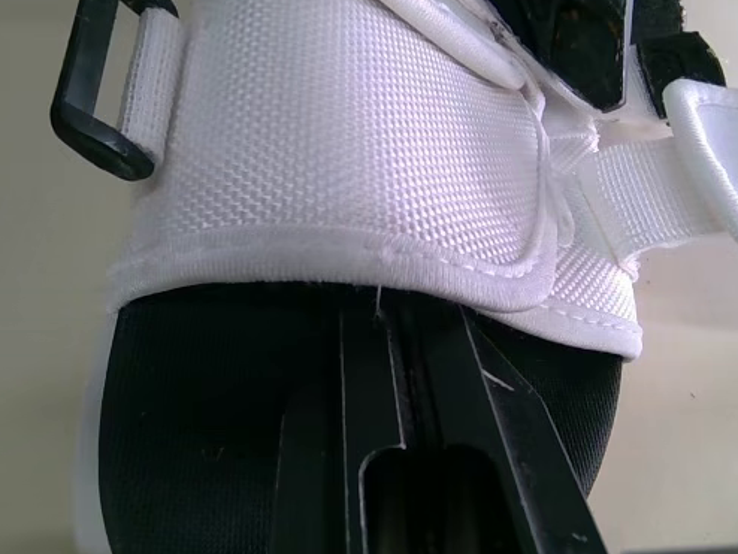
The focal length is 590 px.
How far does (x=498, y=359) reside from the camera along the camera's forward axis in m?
0.075

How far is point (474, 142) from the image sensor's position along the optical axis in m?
0.085

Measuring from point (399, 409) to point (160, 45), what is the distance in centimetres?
6.5

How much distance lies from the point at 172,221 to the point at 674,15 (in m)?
0.110

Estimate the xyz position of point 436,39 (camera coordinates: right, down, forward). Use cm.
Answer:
(1.1, -3.7, 9.1)

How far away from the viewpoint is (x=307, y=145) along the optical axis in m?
0.076

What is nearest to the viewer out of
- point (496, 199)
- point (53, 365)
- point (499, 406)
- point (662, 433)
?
point (499, 406)

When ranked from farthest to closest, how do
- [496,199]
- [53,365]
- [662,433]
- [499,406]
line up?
[662,433]
[53,365]
[496,199]
[499,406]

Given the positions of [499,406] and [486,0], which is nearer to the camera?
[499,406]

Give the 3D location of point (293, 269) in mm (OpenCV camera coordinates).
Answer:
(-9, -1, 70)

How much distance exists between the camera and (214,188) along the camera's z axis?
2.98 inches

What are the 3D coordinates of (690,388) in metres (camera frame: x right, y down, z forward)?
(0.082, 0.029, 0.152)

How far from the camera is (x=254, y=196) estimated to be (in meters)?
0.075

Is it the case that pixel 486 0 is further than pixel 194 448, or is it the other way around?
pixel 486 0

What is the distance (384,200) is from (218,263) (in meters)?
0.022

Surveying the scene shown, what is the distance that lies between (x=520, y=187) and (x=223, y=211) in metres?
0.048

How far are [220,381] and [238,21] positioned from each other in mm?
53

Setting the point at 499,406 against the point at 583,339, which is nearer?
the point at 499,406

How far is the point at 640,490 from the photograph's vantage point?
0.135m

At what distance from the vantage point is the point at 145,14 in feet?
0.290

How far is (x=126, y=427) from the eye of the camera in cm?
8.2

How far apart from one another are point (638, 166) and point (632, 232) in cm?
1.3

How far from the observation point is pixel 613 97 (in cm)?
11.2
